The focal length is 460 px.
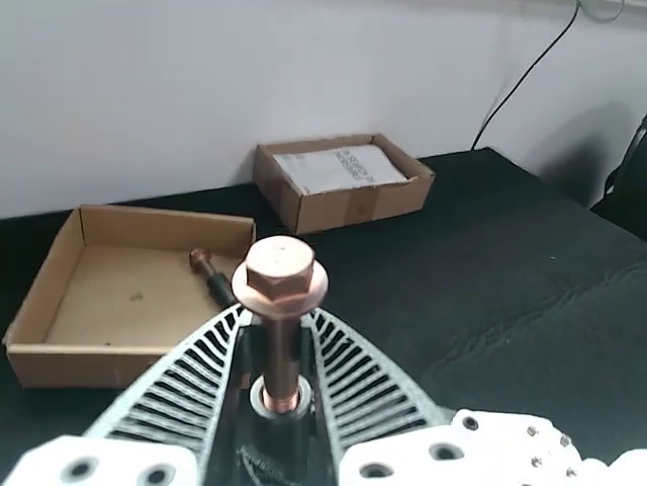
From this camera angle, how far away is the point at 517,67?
2.739 ft

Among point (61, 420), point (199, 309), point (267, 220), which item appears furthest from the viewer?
point (267, 220)

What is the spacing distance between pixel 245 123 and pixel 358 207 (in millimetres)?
190

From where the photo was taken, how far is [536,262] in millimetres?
566

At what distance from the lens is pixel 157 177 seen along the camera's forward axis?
592 mm

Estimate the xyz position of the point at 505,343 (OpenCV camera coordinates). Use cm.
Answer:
(17.4, 9.9, 43.6)

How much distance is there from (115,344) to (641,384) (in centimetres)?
46.3

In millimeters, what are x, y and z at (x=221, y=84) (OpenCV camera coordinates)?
(-127, -193, 574)

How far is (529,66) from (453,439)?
925 millimetres

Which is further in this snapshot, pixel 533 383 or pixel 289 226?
pixel 289 226

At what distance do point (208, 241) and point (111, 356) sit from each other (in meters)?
0.19

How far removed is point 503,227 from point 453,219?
69 mm

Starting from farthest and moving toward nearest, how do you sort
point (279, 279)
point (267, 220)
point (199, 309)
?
1. point (267, 220)
2. point (199, 309)
3. point (279, 279)

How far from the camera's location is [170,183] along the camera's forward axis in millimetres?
606

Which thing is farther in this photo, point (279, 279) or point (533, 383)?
point (533, 383)

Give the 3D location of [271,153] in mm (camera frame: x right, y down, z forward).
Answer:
(-74, -122, 650)

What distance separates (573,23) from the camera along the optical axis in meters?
0.85

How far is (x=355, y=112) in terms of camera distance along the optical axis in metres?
0.70

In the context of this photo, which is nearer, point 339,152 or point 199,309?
point 199,309

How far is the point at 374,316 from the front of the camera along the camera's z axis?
1.493ft

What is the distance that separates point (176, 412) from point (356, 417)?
0.04 metres

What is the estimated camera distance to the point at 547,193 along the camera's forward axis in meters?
0.75

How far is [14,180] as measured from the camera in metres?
0.51
